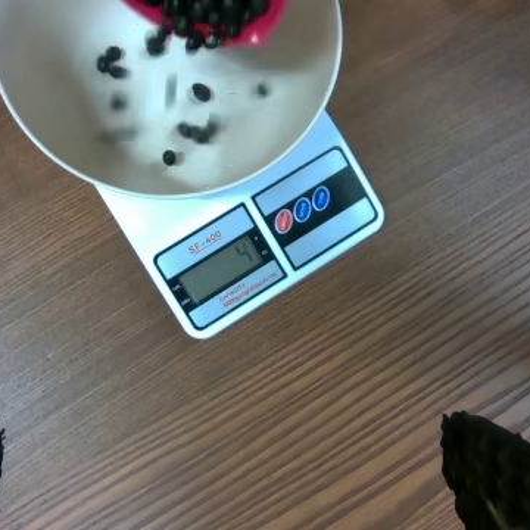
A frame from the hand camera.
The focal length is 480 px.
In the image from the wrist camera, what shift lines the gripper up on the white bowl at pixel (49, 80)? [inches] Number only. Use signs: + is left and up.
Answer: (4.0, 1.9)
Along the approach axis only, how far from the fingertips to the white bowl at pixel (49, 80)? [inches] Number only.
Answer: 8.2
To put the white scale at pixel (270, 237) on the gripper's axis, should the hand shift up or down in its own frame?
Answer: down
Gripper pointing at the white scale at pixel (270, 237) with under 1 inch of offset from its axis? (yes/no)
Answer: no
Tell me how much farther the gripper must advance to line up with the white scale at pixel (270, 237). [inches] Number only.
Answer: 8.4
